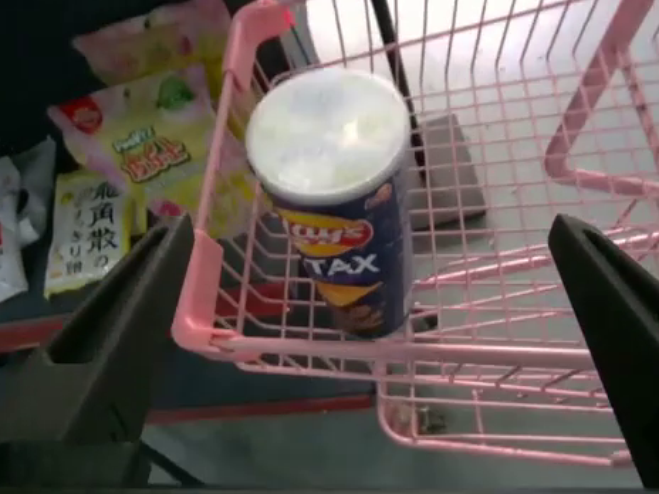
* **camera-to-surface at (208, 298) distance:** 28.2 cm
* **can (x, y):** (335, 202)
